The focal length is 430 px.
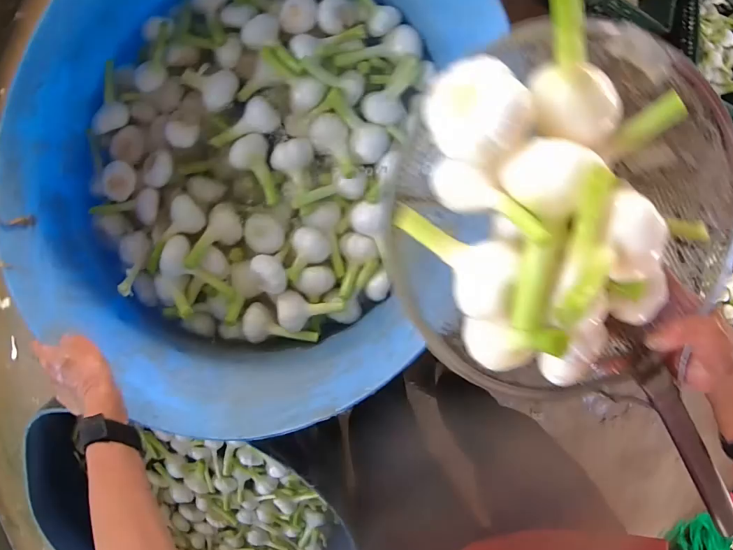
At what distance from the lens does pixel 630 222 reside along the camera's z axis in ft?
0.650

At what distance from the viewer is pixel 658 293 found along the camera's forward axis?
25.8 cm

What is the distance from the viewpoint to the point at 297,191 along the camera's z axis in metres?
0.564

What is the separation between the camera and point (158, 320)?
599 mm

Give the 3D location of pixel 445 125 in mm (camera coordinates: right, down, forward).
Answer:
(39, -77, 208)

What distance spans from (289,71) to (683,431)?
2.000 feet

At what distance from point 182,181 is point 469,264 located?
1.528 feet

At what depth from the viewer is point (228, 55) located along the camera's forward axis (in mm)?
522

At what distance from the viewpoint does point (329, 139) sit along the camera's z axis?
56.0 centimetres

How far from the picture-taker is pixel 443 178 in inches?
9.80

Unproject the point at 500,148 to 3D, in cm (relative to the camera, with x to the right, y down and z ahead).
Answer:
(6.5, -6.3, 19.9)

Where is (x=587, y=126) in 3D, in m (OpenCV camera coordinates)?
(0.122, -0.084, 0.209)

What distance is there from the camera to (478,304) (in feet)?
0.798

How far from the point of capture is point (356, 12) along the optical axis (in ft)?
1.750
